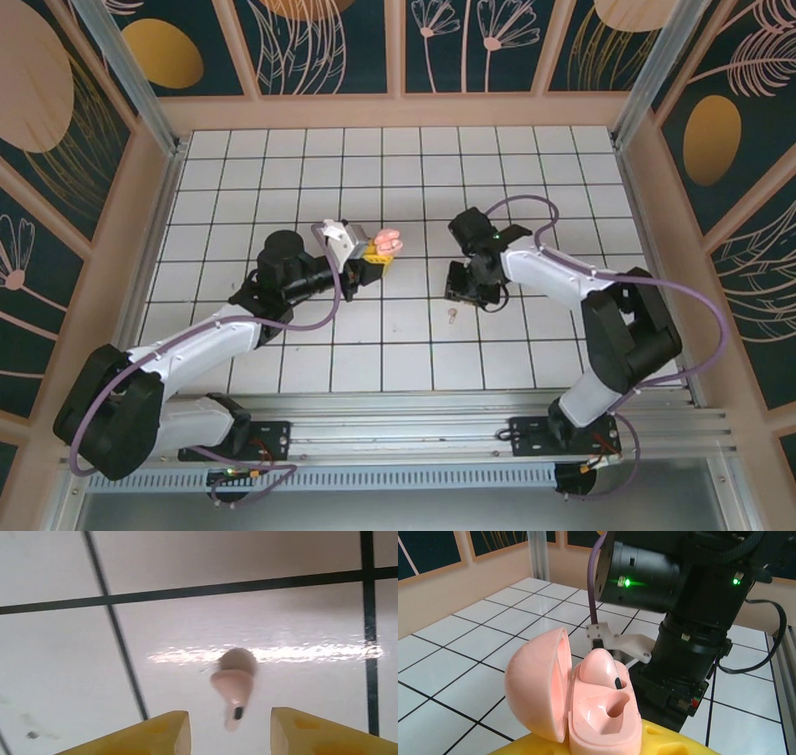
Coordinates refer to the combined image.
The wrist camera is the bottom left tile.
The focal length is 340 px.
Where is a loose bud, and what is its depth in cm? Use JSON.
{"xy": [234, 680], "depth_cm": 13.9}
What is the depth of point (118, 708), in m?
0.162
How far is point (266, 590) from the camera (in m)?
0.121
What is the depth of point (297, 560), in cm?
11.4
